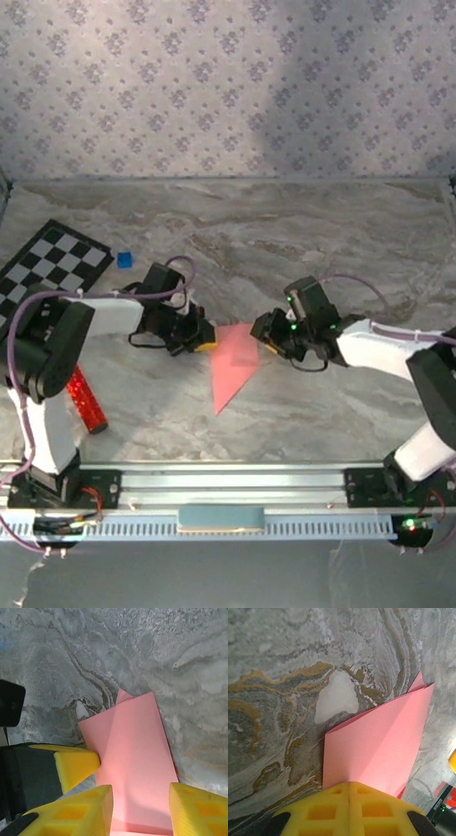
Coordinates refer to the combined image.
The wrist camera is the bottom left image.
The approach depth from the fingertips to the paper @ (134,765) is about 0.05 meters.
